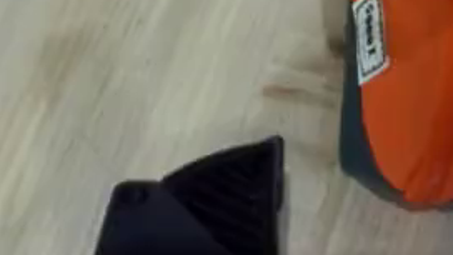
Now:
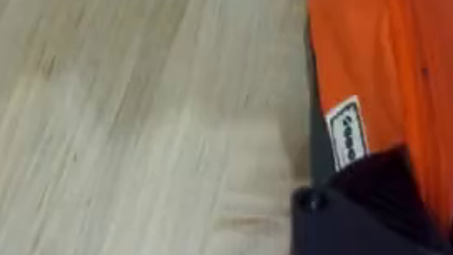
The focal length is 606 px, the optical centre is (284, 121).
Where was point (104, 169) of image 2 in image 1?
[164, 34]
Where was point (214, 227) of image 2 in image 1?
[258, 93]
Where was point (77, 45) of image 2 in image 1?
out of view
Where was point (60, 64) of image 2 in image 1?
out of view
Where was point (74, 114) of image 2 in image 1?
out of view
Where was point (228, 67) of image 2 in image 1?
out of view
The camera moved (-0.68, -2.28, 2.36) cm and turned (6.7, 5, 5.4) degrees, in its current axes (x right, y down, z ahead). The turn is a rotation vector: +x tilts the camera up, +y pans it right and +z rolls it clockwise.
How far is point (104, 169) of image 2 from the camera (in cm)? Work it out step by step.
Match in image 1: (164, 34)
Lens distortion: small
Corrected for the turn = (164, 34) rotated by (-6.7, -5, -5.4) degrees = (105, 119)
Parallax in y = 119 - 169 = -50 px
Pixels from centre = 119 - 121 = -2 px
Depth = (focal length * move down - pixels from centre * move ahead) / parallax = (606 * (-2.28) - (-2) * 2.36) / (-50) = (-1381.68 - (-4.72)) / (-50) = -1376.96 / (-50) = 27.5 cm
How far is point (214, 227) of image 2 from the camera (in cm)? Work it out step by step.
Match in image 1: (258, 93)
Lens distortion: small
Corrected for the turn = (258, 93) rotated by (-6.7, -5, -5.4) degrees = (205, 169)
Parallax in y = 169 - 227 = -58 px
Pixels from centre = 169 - 121 = 48 px
Depth = (focal length * move down - pixels from centre * move ahead) / parallax = (606 * (-2.28) - 48 * 2.36) / (-58) = (-1381.68 - 113.28) / (-58) = -1494.96 / (-58) = 25.8 cm
